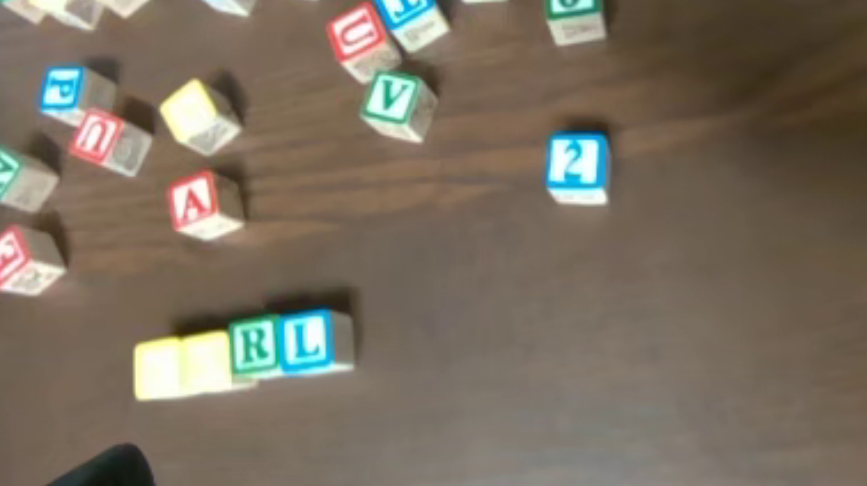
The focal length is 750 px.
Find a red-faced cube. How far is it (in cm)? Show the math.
Pixel: (205, 200)
Opposite edges: (172, 217), (240, 195)
Apparent size = √((240 - 172)² + (217 - 195)²) = 71 px
True size ≈ 4.0 cm
Depth = focal length · true size / apparent size = 750 · 4.0 / 71 = 42.3 cm
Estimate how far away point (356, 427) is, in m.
0.411
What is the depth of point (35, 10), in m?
0.527
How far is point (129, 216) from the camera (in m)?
0.478
